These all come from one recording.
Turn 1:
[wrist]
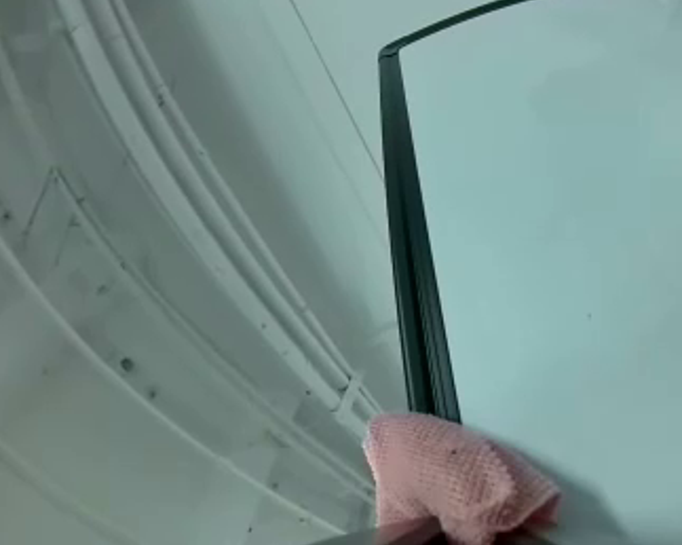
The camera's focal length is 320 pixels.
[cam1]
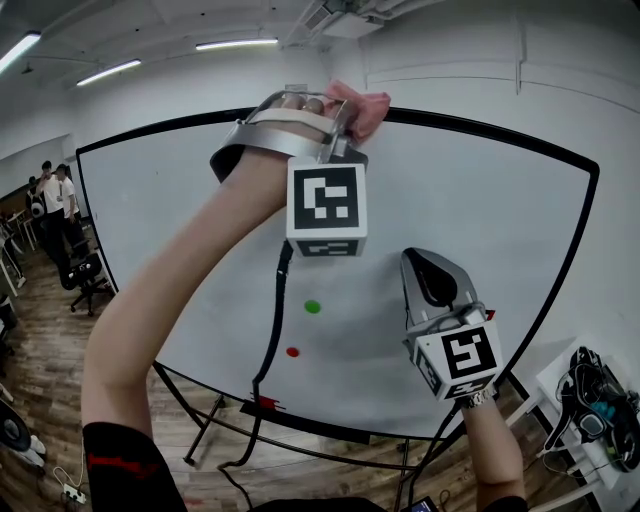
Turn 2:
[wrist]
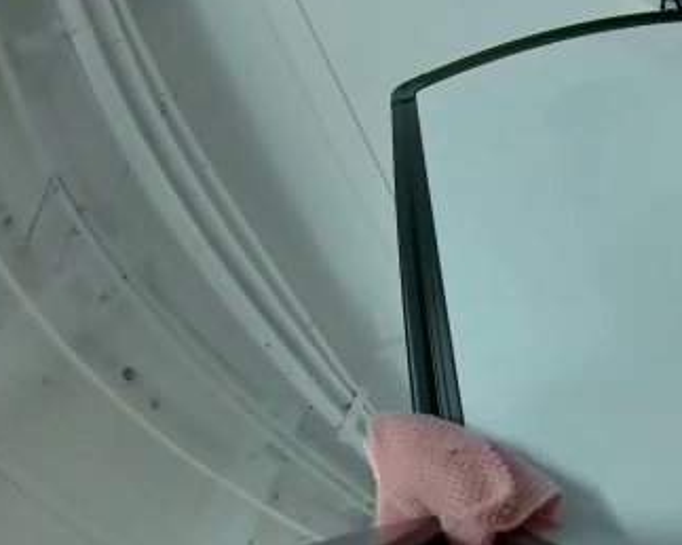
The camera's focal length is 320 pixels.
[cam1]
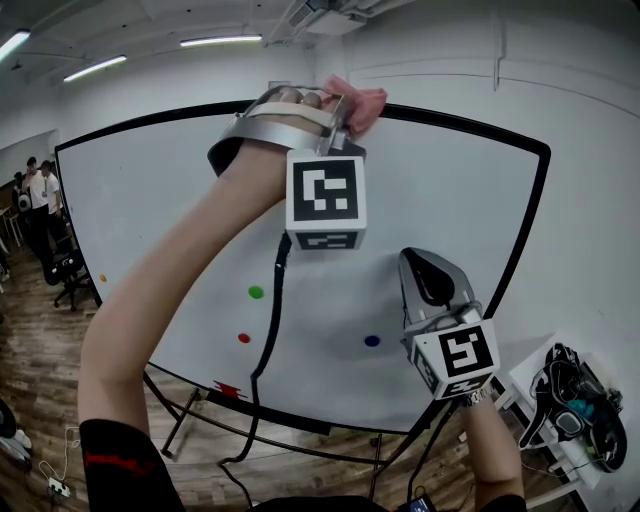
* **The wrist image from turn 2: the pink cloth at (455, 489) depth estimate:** 8 cm
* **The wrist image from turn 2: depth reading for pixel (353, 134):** 148 cm
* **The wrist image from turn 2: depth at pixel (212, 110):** 167 cm
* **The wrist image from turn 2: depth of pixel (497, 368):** 11 cm
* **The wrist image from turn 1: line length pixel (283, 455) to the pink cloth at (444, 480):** 249 cm
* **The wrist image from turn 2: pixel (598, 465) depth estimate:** 7 cm
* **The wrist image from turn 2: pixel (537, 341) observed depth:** 10 cm
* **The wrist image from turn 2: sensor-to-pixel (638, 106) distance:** 12 cm
